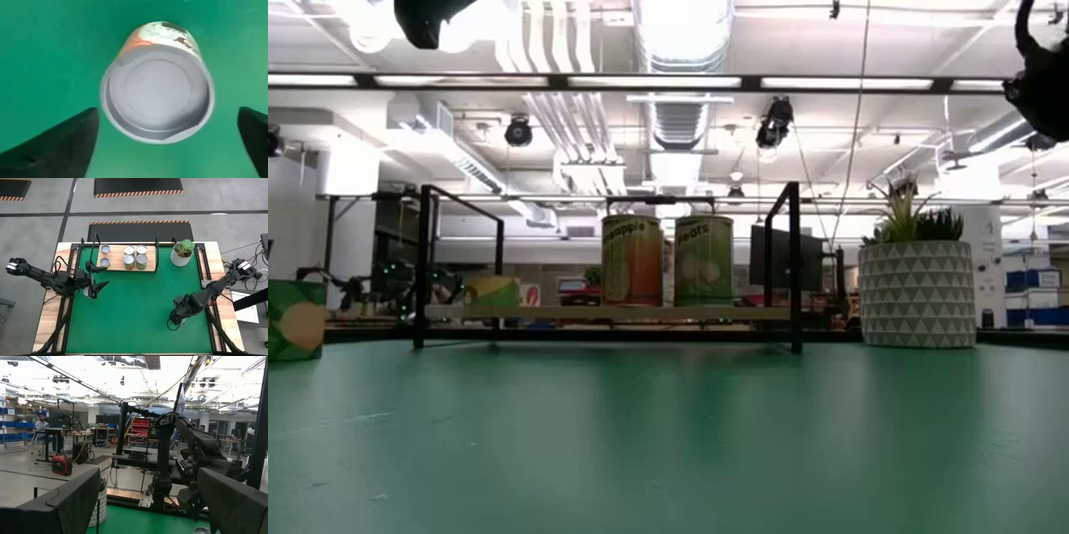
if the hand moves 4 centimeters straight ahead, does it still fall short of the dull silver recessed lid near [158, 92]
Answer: no
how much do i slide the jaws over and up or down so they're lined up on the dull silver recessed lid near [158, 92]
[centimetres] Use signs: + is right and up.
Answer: [-0.6, +0.4]
